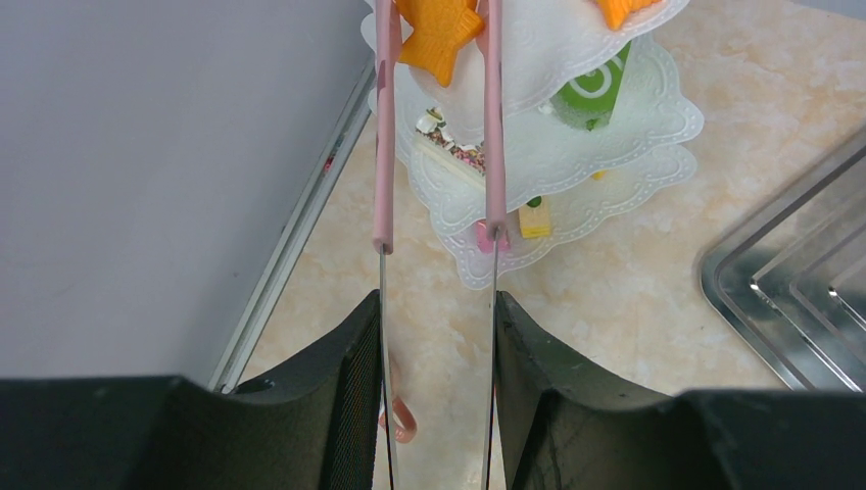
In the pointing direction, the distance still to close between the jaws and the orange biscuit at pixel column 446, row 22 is 9.0 centimetres.
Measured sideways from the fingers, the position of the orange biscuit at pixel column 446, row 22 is 0.2 centimetres right.
